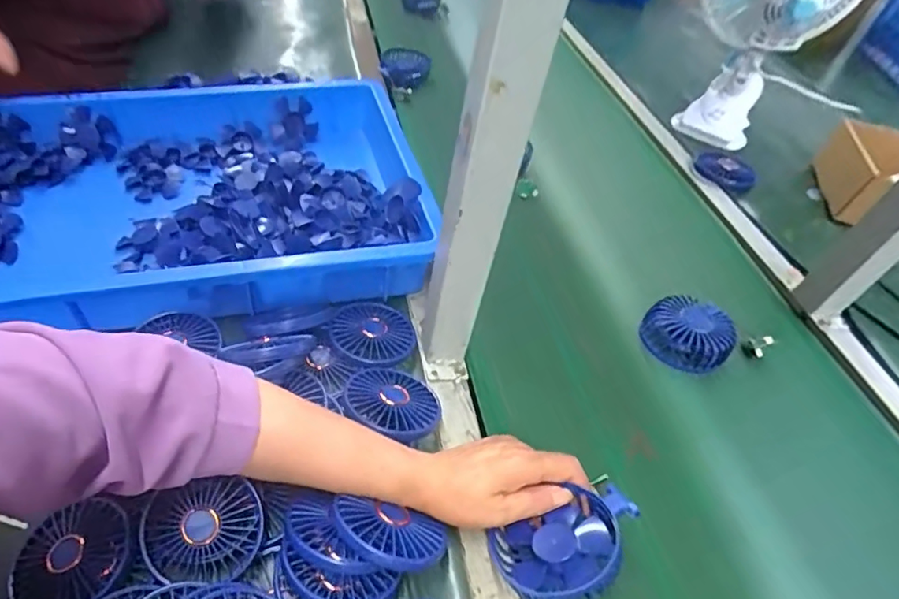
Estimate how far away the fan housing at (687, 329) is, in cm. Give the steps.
Opposite edges: (638, 334), (737, 334)
Actual size ~ 10.4 cm
Apparent size = 737 - 638 = 99 px
Focal length ~ 530 px
Distance from the camera = focal length * actual size / apparent size = 530 * 10.4 / 99 = 55.7 cm
